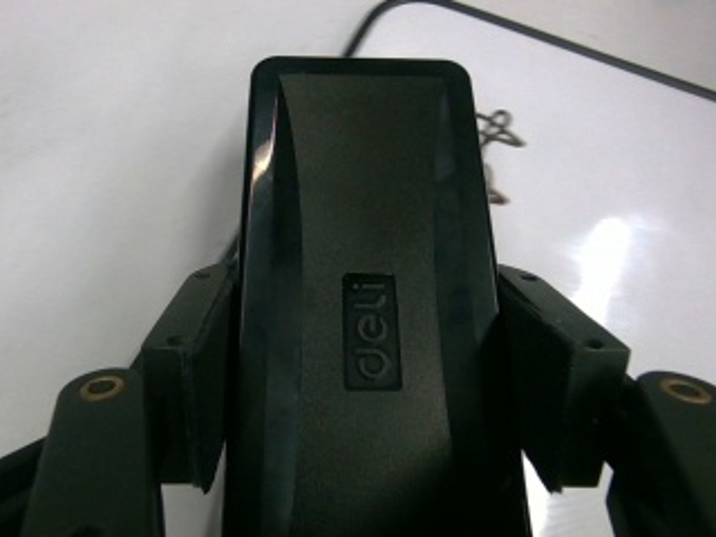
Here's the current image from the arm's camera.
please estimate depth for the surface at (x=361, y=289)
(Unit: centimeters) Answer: 8.0 centimeters.
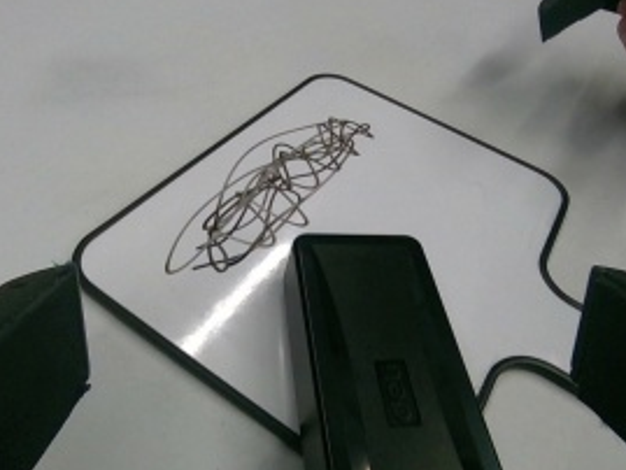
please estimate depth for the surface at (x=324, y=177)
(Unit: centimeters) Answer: 25.1 centimeters.
